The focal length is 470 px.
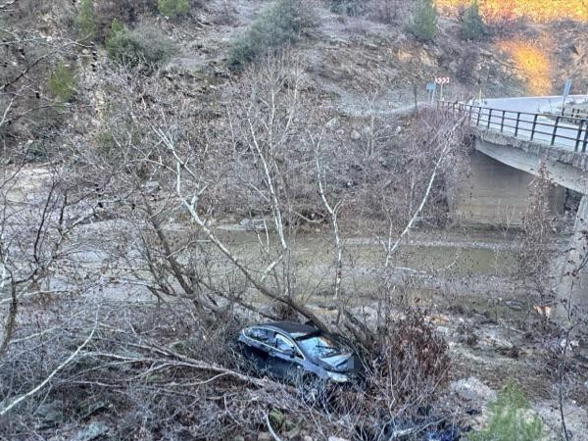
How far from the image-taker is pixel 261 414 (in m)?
7.65

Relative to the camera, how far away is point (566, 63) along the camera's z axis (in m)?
42.3

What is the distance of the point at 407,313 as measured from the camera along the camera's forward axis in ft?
30.8

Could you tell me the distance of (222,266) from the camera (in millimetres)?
16770

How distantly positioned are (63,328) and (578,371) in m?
11.0

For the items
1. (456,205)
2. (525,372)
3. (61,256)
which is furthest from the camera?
(456,205)

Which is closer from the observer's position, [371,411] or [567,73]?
[371,411]

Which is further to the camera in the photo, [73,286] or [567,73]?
[567,73]

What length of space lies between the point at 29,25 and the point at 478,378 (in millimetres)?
28996

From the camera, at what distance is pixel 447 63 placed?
37264 mm

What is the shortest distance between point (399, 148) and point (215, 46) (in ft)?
51.3

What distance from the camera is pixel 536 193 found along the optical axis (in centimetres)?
1721

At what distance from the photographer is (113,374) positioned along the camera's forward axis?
331 inches

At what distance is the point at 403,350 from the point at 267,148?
729cm

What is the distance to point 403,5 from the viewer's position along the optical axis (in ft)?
127

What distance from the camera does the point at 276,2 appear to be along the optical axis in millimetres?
33822

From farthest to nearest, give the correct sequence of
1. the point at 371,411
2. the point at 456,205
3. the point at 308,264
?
the point at 456,205
the point at 308,264
the point at 371,411

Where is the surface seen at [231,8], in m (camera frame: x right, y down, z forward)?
(-5.04, -17.15, 37.64)

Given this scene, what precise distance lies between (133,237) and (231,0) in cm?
3330

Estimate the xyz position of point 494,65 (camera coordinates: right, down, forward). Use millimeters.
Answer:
(16711, -12971, 39767)

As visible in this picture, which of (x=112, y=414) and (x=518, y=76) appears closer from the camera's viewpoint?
(x=112, y=414)

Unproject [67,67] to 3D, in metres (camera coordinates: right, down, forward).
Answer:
(-12.67, -8.56, 25.62)

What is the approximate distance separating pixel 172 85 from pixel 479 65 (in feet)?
83.5
